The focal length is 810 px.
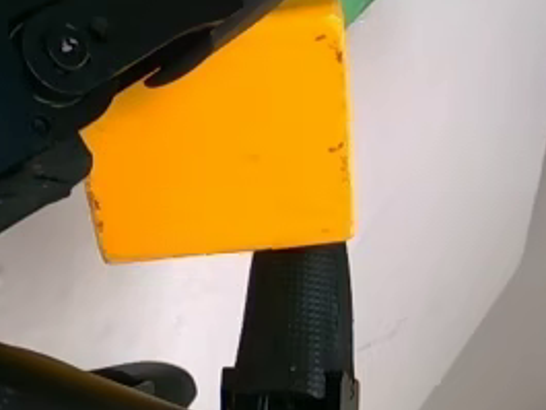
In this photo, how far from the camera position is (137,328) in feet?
1.08

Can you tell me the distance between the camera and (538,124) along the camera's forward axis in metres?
0.89

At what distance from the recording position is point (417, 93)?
0.53 meters

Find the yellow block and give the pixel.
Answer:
[223, 149]

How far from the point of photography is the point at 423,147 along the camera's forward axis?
0.58 metres

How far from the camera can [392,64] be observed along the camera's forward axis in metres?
0.47

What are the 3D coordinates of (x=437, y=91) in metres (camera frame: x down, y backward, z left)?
(-0.076, -0.564, -0.108)

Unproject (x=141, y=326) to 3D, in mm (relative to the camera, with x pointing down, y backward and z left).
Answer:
(50, -331, 55)

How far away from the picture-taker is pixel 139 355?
337 mm

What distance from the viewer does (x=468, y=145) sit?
68.3 cm

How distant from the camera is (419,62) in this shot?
511 mm
